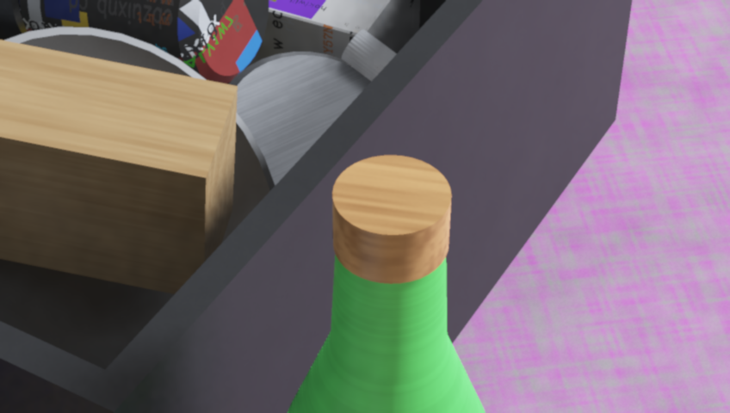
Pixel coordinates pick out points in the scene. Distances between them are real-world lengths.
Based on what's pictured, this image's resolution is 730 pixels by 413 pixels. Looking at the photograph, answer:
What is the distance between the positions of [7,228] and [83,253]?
2.8 centimetres

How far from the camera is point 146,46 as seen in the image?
0.646 metres

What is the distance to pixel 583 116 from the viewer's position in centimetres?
75.2

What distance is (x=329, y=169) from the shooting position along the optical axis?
1.706ft

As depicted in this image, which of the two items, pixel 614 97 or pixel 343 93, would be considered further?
pixel 614 97

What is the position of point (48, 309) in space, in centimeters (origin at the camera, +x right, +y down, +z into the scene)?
(-11.7, 3.8, 61.5)

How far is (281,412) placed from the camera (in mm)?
554

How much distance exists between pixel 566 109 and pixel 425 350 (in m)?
0.304

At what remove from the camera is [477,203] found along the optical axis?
0.661m

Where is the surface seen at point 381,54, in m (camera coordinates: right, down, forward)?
(0.007, -0.064, 0.701)

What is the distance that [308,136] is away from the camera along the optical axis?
693 mm

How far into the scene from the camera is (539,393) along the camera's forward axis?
26.77 inches

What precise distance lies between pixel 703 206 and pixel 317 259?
0.937 ft

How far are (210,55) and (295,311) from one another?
0.177m

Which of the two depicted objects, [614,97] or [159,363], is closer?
[159,363]

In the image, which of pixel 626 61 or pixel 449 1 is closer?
pixel 449 1

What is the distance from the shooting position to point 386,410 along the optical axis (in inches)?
17.65
